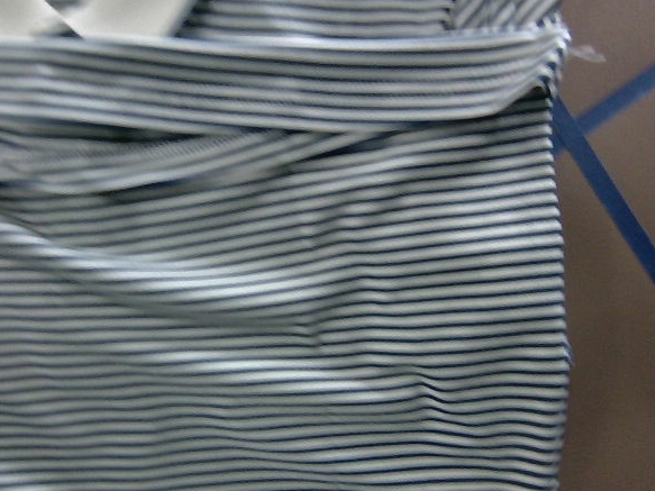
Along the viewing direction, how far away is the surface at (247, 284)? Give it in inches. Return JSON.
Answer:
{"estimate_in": 10.9}
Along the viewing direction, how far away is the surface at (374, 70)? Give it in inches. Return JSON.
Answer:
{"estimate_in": 10.6}
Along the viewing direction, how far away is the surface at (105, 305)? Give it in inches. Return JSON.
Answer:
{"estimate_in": 11.3}
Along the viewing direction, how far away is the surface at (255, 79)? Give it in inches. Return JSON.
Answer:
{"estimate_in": 10.7}
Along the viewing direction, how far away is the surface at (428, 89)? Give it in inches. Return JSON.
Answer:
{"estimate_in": 10.5}
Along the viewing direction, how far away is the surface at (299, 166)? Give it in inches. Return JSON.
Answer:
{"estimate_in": 10.8}
